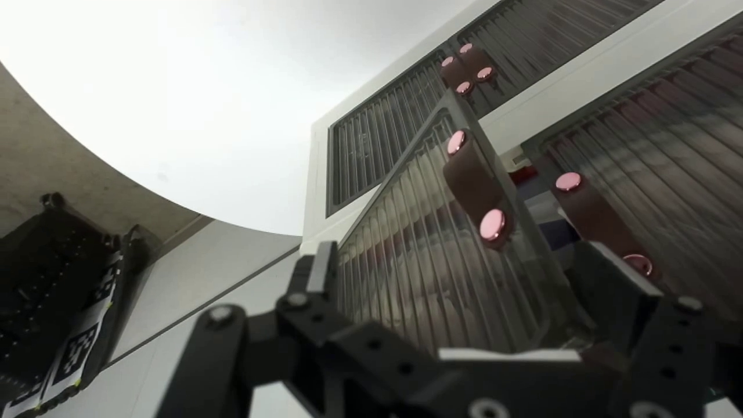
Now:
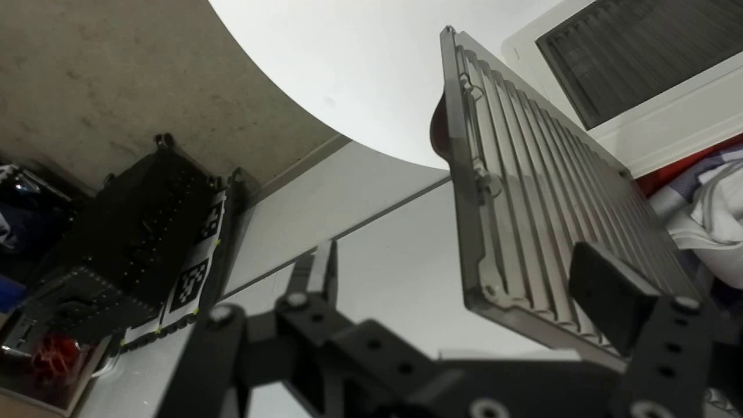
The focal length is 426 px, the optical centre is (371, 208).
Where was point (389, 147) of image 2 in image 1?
[231, 216]
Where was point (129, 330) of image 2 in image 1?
[7, 408]
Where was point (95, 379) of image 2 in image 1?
out of view
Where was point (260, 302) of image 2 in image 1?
[141, 369]
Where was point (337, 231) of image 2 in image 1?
[223, 288]
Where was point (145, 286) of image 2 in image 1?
[19, 360]
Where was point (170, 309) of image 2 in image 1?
[54, 381]
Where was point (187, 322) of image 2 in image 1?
[68, 395]
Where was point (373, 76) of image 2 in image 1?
[200, 155]
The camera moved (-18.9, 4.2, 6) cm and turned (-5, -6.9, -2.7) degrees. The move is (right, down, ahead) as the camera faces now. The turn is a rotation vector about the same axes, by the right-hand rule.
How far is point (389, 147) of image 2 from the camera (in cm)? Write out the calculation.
Same point in image 1: (231, 216)
Lens distortion: small
Corrected for the turn = (231, 216) rotated by (5, 6.9, 2.7) degrees = (286, 174)
Parallax in x = 286 - 389 = -103 px
Pixels from centre = 286 - 371 = -85 px
Depth = (focal length * move right - pixels from centre * move ahead) / parallax = (426 * (-18.9) - (-85) * 6) / (-103) = (-8051.4 - (-510)) / (-103) = -7541.4 / (-103) = 73.2 cm
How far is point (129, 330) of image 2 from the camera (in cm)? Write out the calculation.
Same point in image 1: (7, 408)
Lens distortion: small
Corrected for the turn = (7, 408) rotated by (5, 6.9, 2.7) degrees = (91, 335)
Parallax in x = 91 - 129 = -38 px
Pixels from centre = 91 - 371 = -280 px
Depth = (focal length * move right - pixels from centre * move ahead) / parallax = (426 * (-18.9) - (-280) * 6) / (-38) = (-8051.4 - (-1680)) / (-38) = -6371.4 / (-38) = 167.7 cm
